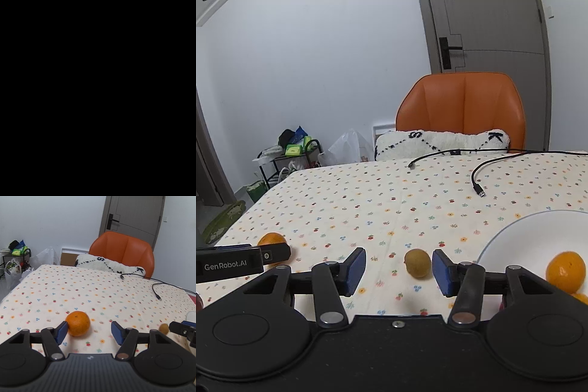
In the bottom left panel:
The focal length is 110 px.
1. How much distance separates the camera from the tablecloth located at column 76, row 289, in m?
0.293
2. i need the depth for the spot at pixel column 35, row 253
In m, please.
1.460
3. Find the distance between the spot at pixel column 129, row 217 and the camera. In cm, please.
126.4
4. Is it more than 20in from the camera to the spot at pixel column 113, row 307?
No
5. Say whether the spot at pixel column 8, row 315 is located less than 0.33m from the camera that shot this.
Yes
